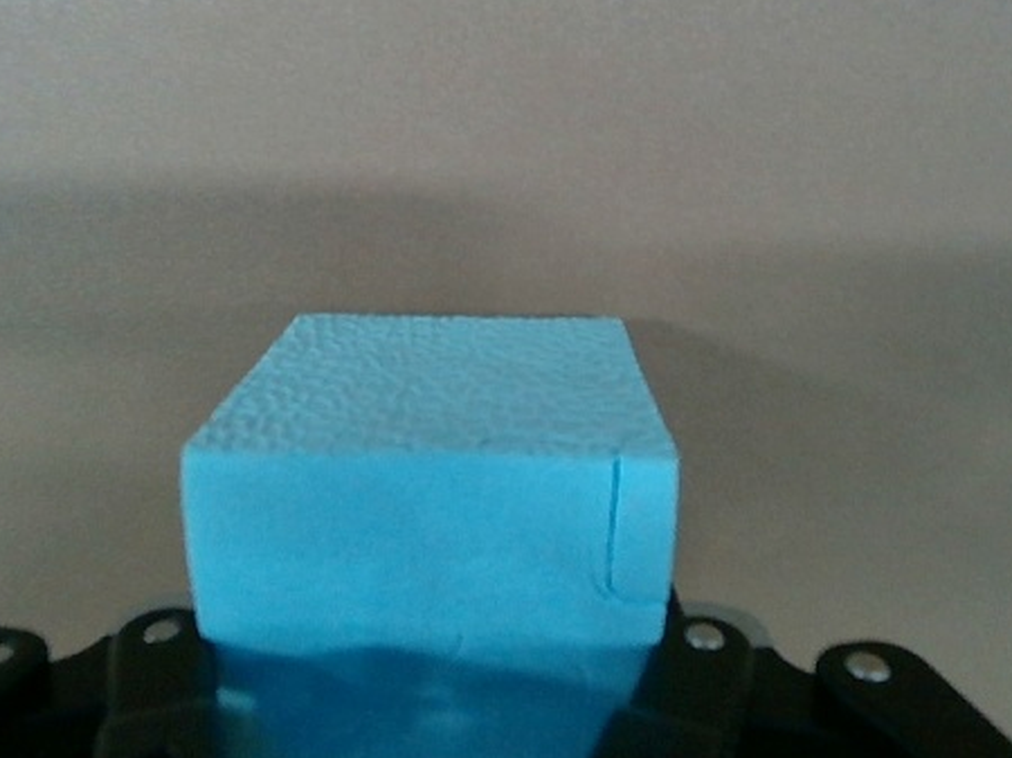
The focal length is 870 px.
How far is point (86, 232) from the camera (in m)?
0.165
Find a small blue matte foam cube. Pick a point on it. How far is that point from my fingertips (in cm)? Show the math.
Where the fingertips would meet: pixel (456, 579), depth ≈ 16.4 cm
Small blue matte foam cube: pixel (446, 486), depth ≈ 10.5 cm
Ahead = object depth - fingertip depth = 10.5 - 16.4 = -5.9 cm
Right of the fingertips ≈ 0.3 cm
Down from the fingertips ≈ -3.4 cm
Total distance = √(ahead² + right² + down²) = √((-5.9)² + 0.3² + (-3.4)²) = 6.8 cm
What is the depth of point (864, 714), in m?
0.098
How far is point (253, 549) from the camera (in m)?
0.106
